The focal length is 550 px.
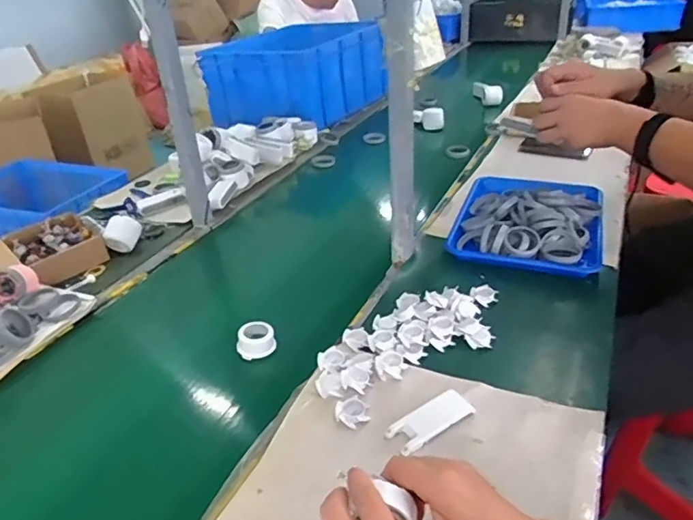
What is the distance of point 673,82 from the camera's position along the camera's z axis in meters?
0.940

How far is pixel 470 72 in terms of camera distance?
2.571 metres

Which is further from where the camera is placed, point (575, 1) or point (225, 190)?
point (575, 1)

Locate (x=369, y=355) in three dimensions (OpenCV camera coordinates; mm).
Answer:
(30, 124, 715)

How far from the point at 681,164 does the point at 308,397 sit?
60.3 centimetres

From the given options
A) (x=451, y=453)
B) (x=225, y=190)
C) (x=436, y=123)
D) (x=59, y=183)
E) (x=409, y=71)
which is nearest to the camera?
(x=451, y=453)

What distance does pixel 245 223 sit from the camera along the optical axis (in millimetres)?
1244

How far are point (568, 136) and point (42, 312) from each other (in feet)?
2.864

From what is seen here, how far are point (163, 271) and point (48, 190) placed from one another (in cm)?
172.4

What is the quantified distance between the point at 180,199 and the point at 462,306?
683 mm

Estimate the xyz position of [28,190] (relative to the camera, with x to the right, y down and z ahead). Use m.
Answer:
(-1.365, -0.298, 2.359)

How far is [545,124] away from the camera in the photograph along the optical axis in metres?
0.893

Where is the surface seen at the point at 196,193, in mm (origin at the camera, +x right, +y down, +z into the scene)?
(-290, -128, 1057)

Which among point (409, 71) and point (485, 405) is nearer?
point (485, 405)

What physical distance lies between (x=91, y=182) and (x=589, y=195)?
2037 millimetres

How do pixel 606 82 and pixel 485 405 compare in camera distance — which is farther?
pixel 606 82

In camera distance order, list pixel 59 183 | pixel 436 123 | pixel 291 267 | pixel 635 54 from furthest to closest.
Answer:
1. pixel 59 183
2. pixel 635 54
3. pixel 436 123
4. pixel 291 267

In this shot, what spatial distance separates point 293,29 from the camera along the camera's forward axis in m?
1.775

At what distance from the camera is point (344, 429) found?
24.68 inches

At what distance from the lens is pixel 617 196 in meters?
1.125

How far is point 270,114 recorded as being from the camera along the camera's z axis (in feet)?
5.153

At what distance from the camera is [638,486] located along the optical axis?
3.720 feet

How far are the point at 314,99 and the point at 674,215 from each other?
0.954 m
